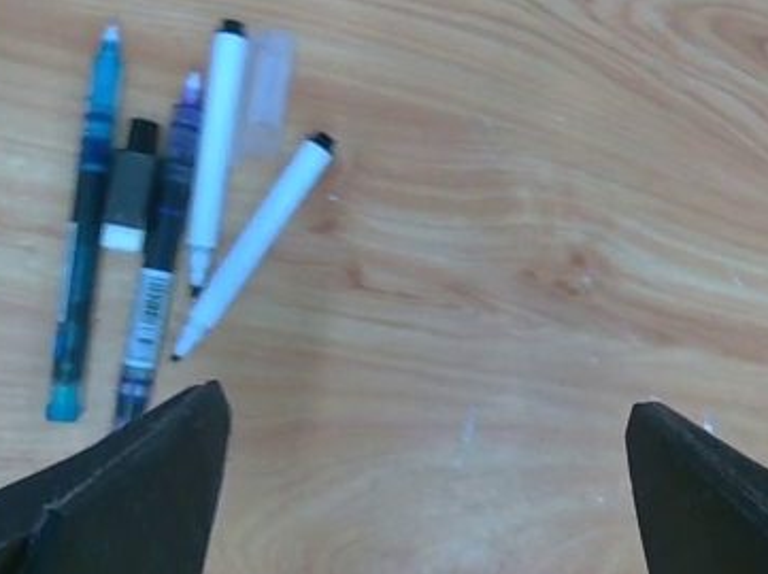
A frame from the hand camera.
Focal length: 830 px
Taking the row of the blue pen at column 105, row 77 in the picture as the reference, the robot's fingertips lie below it.
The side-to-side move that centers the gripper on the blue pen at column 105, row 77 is 10 centimetres left.
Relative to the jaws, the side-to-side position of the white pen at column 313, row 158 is 4 centimetres left.
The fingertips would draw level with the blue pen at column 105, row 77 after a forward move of 13 centimetres.
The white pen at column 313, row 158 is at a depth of 26 centimetres.
